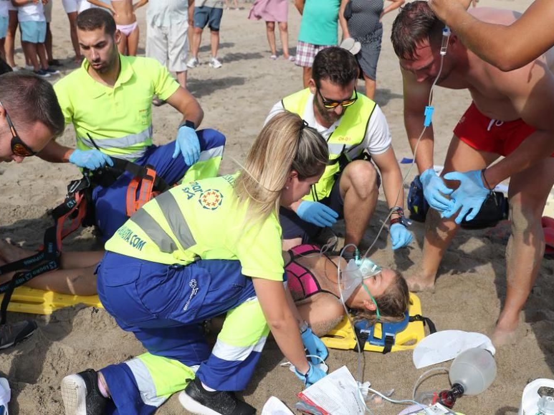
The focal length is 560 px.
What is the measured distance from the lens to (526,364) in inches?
113

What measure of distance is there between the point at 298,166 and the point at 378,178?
1.58 m

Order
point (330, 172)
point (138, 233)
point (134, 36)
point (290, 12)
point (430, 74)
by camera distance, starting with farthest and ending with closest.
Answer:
point (290, 12) → point (134, 36) → point (330, 172) → point (430, 74) → point (138, 233)

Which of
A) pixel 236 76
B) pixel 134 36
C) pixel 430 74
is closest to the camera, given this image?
pixel 430 74

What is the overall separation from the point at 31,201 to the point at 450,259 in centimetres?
309

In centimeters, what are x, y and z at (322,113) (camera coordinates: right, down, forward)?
(28, -57, 340)

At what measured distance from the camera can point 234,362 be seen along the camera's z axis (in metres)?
2.43

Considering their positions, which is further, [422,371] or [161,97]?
[161,97]

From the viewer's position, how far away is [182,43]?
22.8ft

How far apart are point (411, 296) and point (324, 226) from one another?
0.68 metres

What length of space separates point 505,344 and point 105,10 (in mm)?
3320

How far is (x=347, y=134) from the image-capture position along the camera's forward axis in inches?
139

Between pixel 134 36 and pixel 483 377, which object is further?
pixel 134 36

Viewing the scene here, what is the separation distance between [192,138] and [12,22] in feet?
17.1

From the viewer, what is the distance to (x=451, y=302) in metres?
3.38

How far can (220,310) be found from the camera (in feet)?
8.12

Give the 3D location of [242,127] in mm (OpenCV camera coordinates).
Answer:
(-375, -872, 6135)

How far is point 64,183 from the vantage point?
14.9 feet

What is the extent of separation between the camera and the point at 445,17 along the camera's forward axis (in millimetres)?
2118

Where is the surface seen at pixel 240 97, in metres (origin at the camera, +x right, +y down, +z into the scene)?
(-0.48, -1.45, 7.38)

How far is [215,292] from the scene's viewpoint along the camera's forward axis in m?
2.40

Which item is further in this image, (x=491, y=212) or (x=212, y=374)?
(x=491, y=212)

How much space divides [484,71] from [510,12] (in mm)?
386
